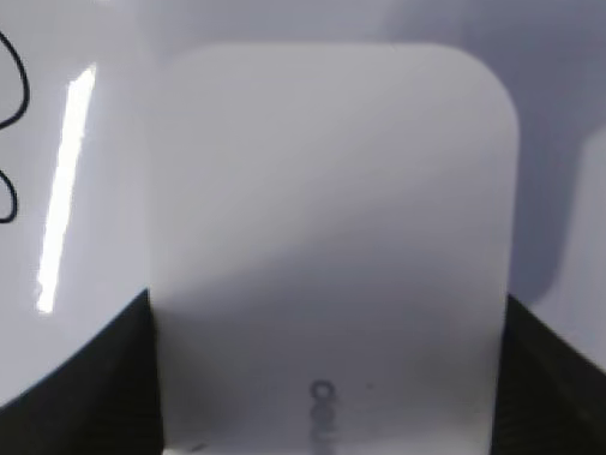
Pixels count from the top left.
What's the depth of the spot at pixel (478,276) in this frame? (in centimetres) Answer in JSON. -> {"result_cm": 9.9}
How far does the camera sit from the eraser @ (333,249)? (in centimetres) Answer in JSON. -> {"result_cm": 9.9}
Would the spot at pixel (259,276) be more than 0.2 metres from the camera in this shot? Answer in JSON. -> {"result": false}
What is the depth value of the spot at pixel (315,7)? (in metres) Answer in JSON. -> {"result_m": 0.152}
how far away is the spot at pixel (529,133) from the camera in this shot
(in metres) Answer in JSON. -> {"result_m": 0.152}
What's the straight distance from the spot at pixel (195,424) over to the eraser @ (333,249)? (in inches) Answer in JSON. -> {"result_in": 1.6}
